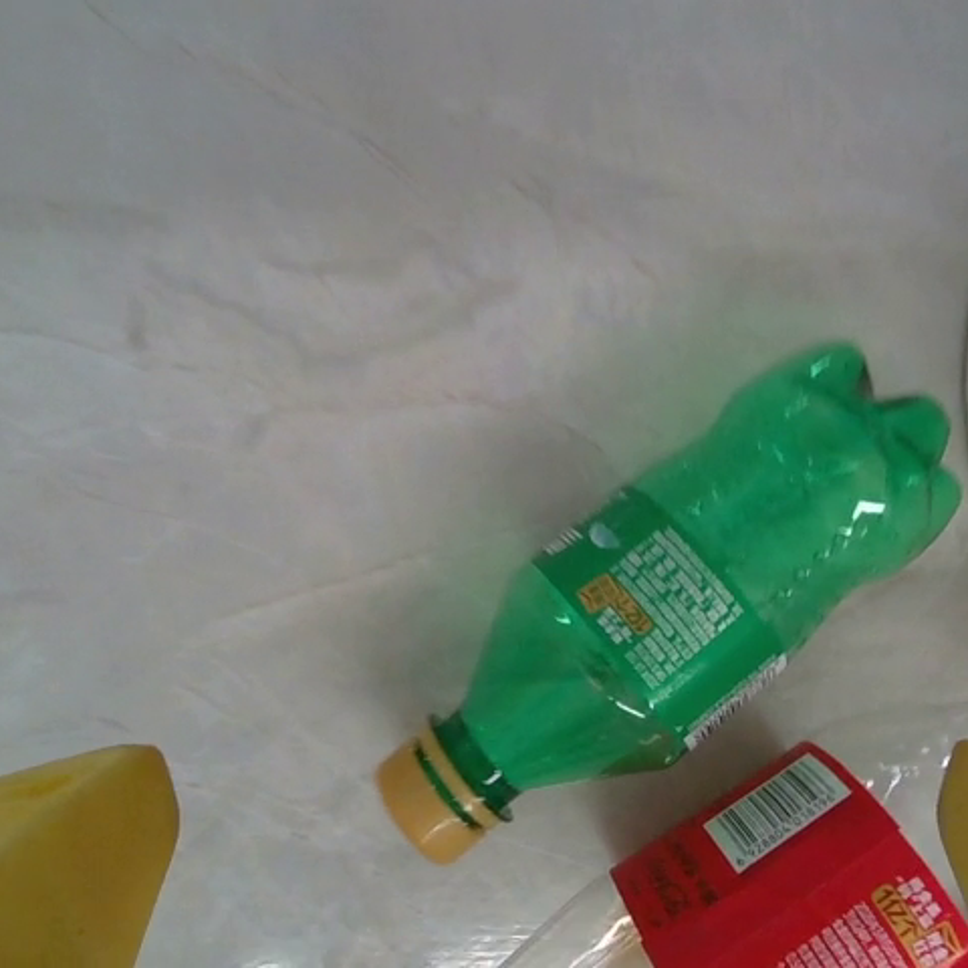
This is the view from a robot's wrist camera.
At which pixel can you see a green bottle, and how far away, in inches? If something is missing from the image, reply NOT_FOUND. x=704, y=575, 7.0 in
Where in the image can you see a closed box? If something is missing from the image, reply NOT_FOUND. NOT_FOUND
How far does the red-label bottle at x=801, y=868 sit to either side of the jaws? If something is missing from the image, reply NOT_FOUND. Right 2.3 in
